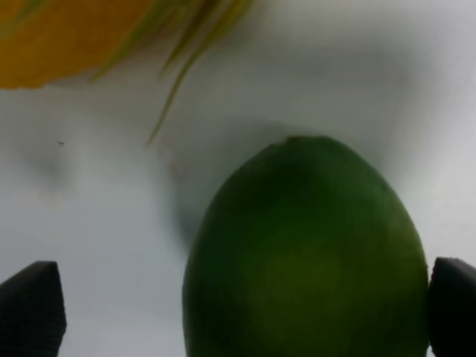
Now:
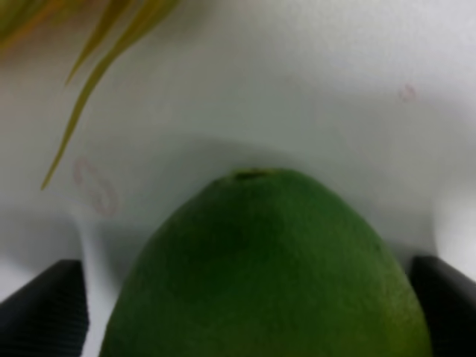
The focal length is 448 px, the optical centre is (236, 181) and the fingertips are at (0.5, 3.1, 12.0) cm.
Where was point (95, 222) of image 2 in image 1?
[170, 187]
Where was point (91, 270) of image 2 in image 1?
[166, 231]
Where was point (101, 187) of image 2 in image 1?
[175, 159]
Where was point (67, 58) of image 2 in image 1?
[158, 61]
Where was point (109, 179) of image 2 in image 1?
[182, 152]
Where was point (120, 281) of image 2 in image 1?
[190, 240]
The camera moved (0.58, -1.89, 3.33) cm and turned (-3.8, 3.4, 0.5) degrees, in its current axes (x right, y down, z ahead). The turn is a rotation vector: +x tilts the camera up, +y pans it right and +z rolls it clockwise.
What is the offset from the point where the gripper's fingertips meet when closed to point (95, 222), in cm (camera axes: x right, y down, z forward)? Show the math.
Same point in image 1: (170, 187)
Lens distortion: small
Corrected for the turn = (170, 187) rotated by (3.8, -3.4, -0.5) degrees = (142, 158)
Shift in y = 158 - 222 = -64 px
Pixels from centre = 158 - 181 = -23 px
Depth = (focal length * move down - pixels from centre * move ahead) / shift = (448 * (-1.89) - (-23) * 3.33) / (-64) = (-846.72 - (-76.59)) / (-64) = -770.13 / (-64) = 12.0 cm
Right of the camera = (x - centre x) * depth / focal length = (95 - 236) * 12.0 / 448 = -3.8 cm
Down from the camera = (y - centre y) * depth / focal length = (222 - 181) * 12.0 / 448 = 1.1 cm
Offset = (right, down, depth) - fingertips = (-3.8, 1.1, 12.0) - (0.5, 3.1, 12.0) = (-4.3, -2.0, 0.0) cm
Between the fingers? no
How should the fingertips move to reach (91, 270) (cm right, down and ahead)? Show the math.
Same point in image 1: (166, 231)
Lens distortion: small
Corrected for the turn = (166, 231) rotated by (3.8, -3.4, -0.5) degrees = (139, 202)
Shift in y = 202 - 270 = -68 px
Pixels from centre = 202 - 181 = 21 px
Depth = (focal length * move down - pixels from centre * move ahead) / shift = (448 * (-1.89) - 21 * 3.33) / (-68) = (-846.72 - 69.93) / (-68) = -916.65 / (-68) = 13.5 cm
Right of the camera = (x - centre x) * depth / focal length = (91 - 236) * 13.5 / 448 = -4.4 cm
Down from the camera = (y - centre y) * depth / focal length = (270 - 181) * 13.5 / 448 = 2.7 cm
Offset = (right, down, depth) - fingertips = (-4.4, 2.7, 13.5) - (0.5, 3.1, 12.0) = (-4.9, -0.4, 1.5) cm
Between the fingers? no
